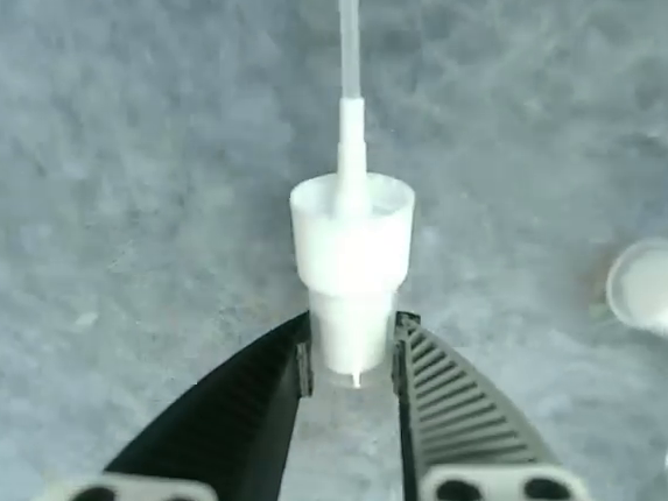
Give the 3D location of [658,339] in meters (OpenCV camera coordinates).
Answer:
(0.079, 0.022, 0.129)

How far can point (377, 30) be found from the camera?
10.0 cm

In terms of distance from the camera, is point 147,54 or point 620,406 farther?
point 620,406

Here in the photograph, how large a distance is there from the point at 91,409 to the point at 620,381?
0.162 metres

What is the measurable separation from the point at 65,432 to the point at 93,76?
0.133m

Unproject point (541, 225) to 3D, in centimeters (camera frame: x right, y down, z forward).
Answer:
(4.6, -0.6, 11.7)

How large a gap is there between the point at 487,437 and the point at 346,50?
0.245 ft

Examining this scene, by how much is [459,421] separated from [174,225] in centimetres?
8.1

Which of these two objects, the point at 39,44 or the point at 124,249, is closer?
the point at 39,44

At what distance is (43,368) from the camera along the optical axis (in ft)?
0.549

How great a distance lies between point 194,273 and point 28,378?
0.080 m

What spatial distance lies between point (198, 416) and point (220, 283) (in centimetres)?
4.7

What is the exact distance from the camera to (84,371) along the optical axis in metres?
0.165

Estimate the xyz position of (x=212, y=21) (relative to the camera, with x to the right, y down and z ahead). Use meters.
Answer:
(-0.024, -0.044, 0.103)

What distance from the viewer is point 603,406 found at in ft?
0.472

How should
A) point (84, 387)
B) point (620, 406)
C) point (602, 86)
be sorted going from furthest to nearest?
1. point (84, 387)
2. point (620, 406)
3. point (602, 86)

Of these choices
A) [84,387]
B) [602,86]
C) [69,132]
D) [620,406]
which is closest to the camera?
[602,86]

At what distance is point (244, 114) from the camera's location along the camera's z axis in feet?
0.367

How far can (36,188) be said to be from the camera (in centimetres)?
12.9

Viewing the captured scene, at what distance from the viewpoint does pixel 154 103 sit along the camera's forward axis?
11.3cm

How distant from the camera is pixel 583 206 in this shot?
0.113 meters

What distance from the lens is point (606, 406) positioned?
14.4cm

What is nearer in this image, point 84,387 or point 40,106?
point 40,106
